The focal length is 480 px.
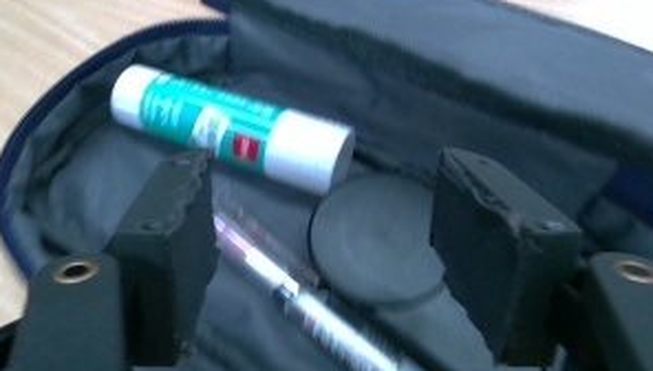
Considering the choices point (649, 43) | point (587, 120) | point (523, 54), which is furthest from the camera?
point (649, 43)

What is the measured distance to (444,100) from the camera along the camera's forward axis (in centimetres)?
16.0

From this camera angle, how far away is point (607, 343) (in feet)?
0.209

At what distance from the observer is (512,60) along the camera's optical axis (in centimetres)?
15.9

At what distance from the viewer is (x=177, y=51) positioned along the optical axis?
0.199 metres

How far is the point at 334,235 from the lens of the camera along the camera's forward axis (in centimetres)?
16.3

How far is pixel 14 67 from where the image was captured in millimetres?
244

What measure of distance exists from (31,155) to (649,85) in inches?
8.36

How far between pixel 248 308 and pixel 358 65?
93 mm

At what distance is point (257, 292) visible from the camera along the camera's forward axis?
6.15 inches

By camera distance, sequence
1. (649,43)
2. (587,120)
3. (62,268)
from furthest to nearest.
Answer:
(649,43)
(587,120)
(62,268)

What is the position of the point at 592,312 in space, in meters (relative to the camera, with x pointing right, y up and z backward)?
(0.036, -0.017, -0.069)

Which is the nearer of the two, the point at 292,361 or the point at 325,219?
the point at 292,361

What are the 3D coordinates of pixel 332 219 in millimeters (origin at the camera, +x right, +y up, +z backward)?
(1, -12, -166)

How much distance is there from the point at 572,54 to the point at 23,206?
19.8 cm

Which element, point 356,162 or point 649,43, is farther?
point 649,43

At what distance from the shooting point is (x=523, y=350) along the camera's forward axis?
79 mm

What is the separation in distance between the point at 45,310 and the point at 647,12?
27.4cm

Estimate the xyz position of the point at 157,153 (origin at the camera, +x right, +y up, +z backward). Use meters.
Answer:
(-0.069, 0.013, -0.190)

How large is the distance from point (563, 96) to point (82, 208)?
0.539 feet

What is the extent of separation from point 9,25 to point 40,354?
0.288 meters

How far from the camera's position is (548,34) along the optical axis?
0.613 feet

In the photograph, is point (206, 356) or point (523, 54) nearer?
point (206, 356)
